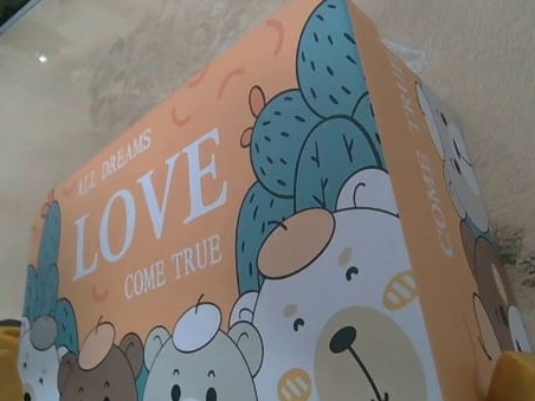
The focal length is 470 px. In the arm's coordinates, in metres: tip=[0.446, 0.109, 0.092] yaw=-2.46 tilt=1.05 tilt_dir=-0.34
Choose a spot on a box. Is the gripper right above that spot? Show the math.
Box: at (227, 279)
Going straight down, the gripper lands at: (275, 373)
Offset right in the image ≈ -0.014 m
Offset up in the image ≈ 0.022 m
Image right, in the arm's axes = (cos(yaw), sin(yaw)) = (cos(-2.46), sin(-2.46)) = (-0.777, -0.630)
Image up, in the arm's axes = (-sin(yaw), cos(yaw)) = (0.630, -0.777)
Move = offset right × image right + offset up × image up = -0.014 × (-0.777, -0.630) + 0.022 × (0.630, -0.777) = (0.025, -0.008) m
Target = tip + move = (0.446, 0.109) + (0.025, -0.008) = (0.471, 0.101) m
Length of the move = √(0.025² + (-0.008)²) = 0.026 m
Lined up (within 0.02 m)? 0.026 ≥ 0.02, so no
